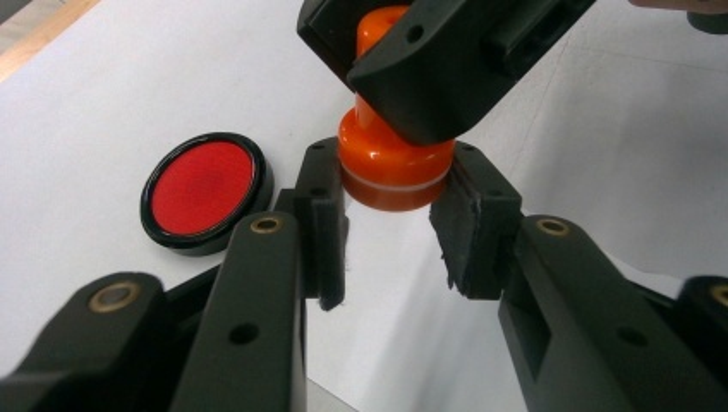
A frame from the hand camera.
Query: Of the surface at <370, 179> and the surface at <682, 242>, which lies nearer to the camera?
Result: The surface at <370, 179>
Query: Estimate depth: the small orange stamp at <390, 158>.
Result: 81 mm
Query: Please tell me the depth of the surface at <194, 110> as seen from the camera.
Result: 238 mm
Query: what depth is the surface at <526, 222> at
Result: 76 mm
